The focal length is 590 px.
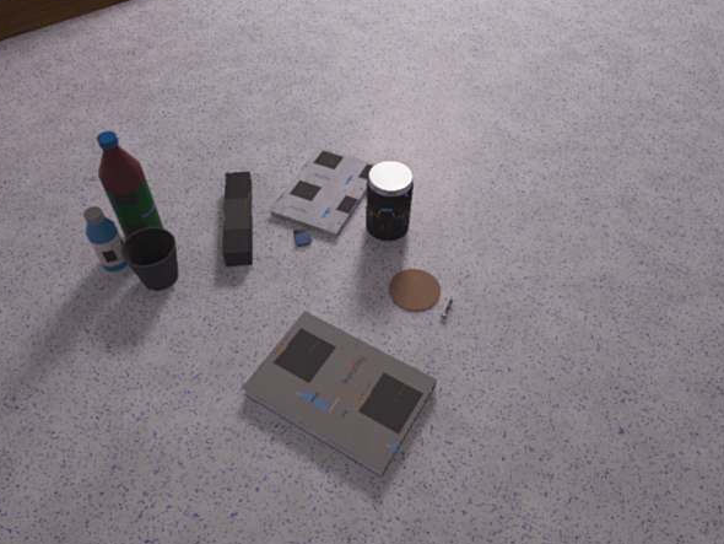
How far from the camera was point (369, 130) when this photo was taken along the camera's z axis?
1293 millimetres

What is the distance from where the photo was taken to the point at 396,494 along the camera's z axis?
79.5 centimetres

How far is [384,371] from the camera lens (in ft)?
2.92

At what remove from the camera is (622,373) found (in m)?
0.92

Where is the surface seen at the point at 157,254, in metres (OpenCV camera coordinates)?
(-0.360, -0.030, 1.028)

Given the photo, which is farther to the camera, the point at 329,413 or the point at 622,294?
the point at 622,294

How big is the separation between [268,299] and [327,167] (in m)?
0.34

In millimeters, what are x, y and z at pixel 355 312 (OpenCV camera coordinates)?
(-12, 68, 984)

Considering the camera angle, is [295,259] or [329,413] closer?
[329,413]

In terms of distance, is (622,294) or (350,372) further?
(622,294)

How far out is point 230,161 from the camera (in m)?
1.22

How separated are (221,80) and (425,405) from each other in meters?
0.95

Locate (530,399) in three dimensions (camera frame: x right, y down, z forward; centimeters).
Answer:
(25.4, 19.3, 88.8)

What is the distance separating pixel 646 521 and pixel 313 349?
20.27 inches

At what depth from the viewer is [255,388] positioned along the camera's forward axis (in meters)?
0.87

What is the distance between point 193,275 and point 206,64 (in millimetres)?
675

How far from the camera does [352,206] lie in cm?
112.3

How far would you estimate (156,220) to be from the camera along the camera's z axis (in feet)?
3.44

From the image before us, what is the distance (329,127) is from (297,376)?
63.5cm

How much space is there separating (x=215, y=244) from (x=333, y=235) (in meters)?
0.22

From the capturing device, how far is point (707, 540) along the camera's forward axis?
2.507 feet
